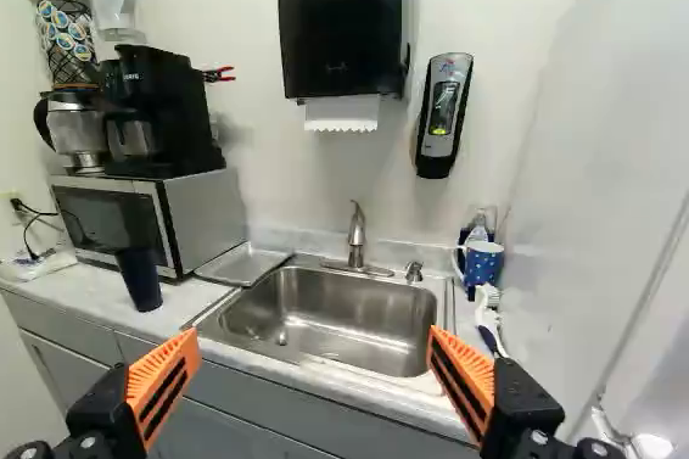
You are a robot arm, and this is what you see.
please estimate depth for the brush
687 mm

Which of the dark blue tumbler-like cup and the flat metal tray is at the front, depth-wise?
the dark blue tumbler-like cup

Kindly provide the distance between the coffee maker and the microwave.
291 mm

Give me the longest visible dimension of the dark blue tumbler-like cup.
168 mm

